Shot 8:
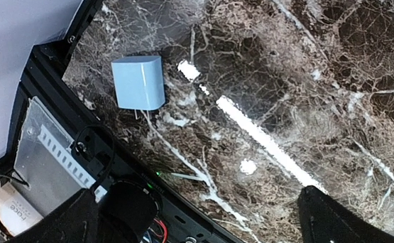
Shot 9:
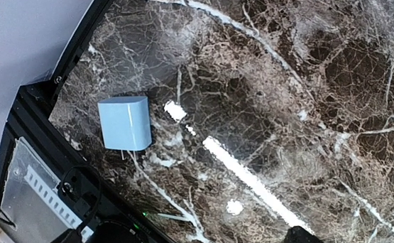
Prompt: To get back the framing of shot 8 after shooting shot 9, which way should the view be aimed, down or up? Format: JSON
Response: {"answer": "down"}

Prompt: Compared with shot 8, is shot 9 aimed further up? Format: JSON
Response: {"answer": "yes"}

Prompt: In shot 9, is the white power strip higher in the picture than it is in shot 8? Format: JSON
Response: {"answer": "no"}

